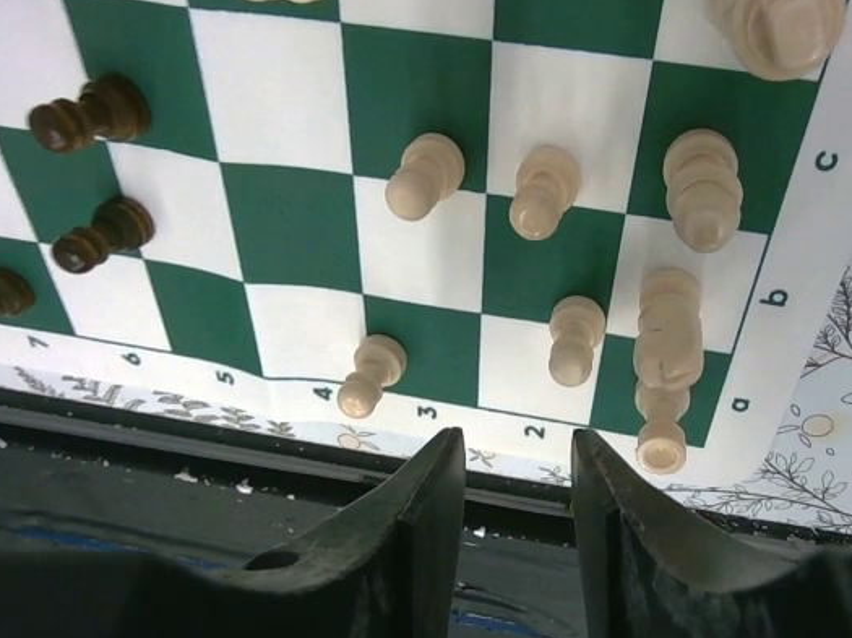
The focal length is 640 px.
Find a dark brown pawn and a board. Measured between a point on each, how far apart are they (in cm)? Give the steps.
Dark brown pawn: pixel (112, 109), depth: about 16.2 cm
Board: pixel (289, 106), depth: about 16.3 cm
Difference in the image plane: about 4.5 cm
Depth difference = 16.3 - 16.2 = 0.1 cm
Total distance = sqrt(difference in the image plane^2 + depth difference^2) = sqrt(4.5^2 + 0.1^2) = 4.5 cm
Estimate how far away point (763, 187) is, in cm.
15.5
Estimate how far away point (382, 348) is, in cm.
19.8
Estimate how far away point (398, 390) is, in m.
0.21
